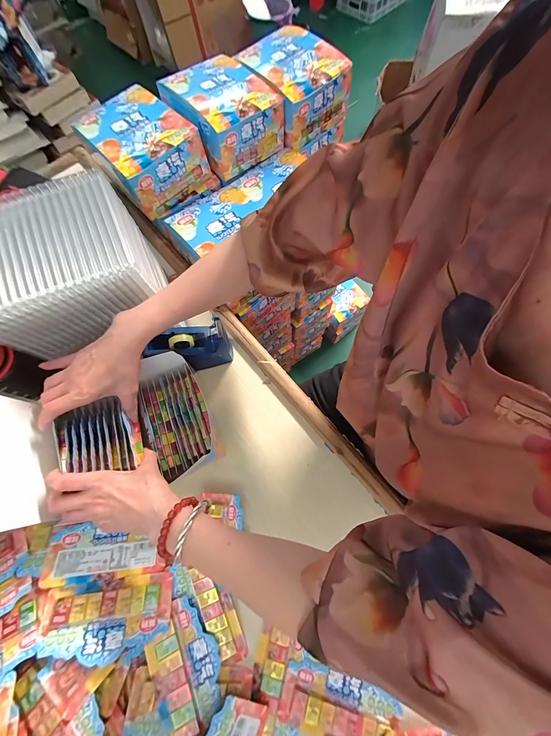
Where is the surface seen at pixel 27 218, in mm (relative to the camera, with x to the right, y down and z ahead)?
(-313, -189, 359)

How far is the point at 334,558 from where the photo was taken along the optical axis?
8.70 inches

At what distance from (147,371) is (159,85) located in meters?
0.55

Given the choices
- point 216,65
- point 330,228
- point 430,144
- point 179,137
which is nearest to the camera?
point 430,144

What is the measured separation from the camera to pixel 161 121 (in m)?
0.50

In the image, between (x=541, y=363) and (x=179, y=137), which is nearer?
(x=541, y=363)

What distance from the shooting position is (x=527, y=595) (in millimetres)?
141

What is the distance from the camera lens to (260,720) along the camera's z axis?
34.0 centimetres

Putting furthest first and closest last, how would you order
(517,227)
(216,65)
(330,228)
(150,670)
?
(216,65) → (150,670) → (330,228) → (517,227)

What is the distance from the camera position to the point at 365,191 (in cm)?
23.6

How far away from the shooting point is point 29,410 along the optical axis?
1.190 feet

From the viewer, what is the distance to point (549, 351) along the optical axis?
15.1cm

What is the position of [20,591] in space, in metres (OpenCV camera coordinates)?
(-0.312, 0.273, 0.348)

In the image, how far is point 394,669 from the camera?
168mm

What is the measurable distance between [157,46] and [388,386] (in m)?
2.29

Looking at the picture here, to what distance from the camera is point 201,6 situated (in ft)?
4.63

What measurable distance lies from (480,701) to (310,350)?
3.319 ft

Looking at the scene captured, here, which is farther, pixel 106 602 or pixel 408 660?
pixel 106 602

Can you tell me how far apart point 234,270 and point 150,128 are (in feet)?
1.20

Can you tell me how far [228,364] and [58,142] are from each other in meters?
1.71

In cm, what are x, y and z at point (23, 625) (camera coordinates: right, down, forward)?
(-29.5, 30.0, 33.3)

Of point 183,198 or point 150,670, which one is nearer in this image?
point 150,670

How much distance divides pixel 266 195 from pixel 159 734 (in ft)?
2.59
